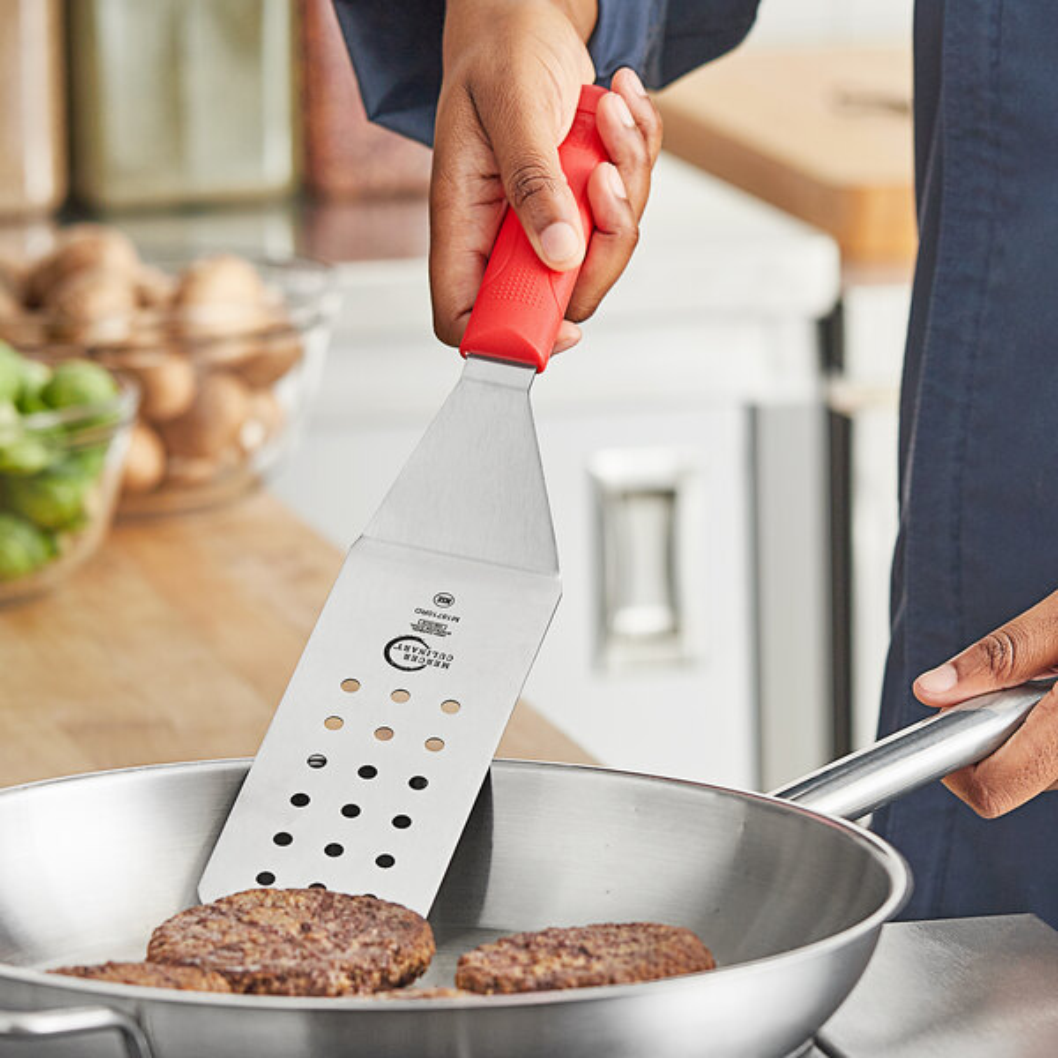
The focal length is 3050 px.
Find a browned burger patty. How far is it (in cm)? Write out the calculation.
Location: (298, 942)
Endpoints: (150, 938), (432, 946)
Span in pixels = √((432 - 150)² + (946 - 938)²) = 282 px
Physical span ≈ 9.3 cm
Distance from the camera = focal length × physical span / span in pixels = 3050 × 9.3 / 282 = 100.6 cm
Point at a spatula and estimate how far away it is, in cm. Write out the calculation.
Location: (418, 623)
Endpoints: (320, 884), (602, 94)
Span in pixels = √((602 - 320)² + (884 - 94)²) = 839 px
Physical span ≈ 30.4 cm
Distance from the camera = focal length × physical span / span in pixels = 3050 × 30.4 / 839 = 110.5 cm
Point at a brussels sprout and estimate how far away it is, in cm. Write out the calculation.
Location: (78, 385)
Endpoints: (41, 390), (113, 381)
Span in pixels = √((113 - 41)² + (390 - 381)²) = 73 px
Physical span ≈ 4.2 cm
Distance from the camera = focal length × physical span / span in pixels = 3050 × 4.2 / 73 = 175.5 cm
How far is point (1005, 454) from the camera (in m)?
1.378
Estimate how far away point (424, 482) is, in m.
1.138
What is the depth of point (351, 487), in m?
2.325
